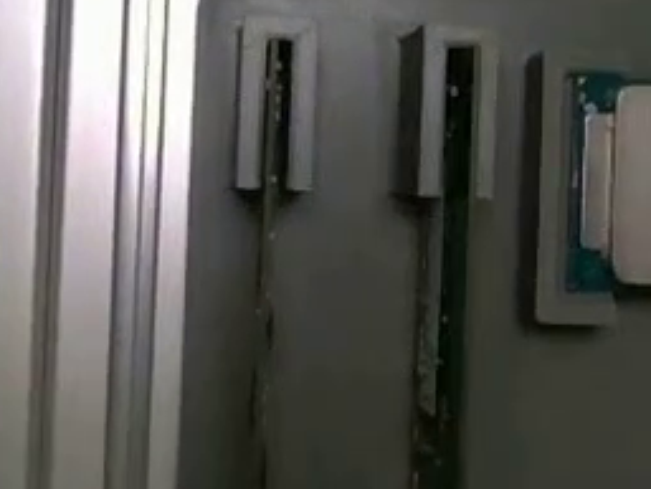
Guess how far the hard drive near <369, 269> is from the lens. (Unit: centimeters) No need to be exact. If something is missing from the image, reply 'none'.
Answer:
none
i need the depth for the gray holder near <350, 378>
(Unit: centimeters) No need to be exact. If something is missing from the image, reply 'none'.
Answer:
23
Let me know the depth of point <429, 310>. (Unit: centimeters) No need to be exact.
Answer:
22
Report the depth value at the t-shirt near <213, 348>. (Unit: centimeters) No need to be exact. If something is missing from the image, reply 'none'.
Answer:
none
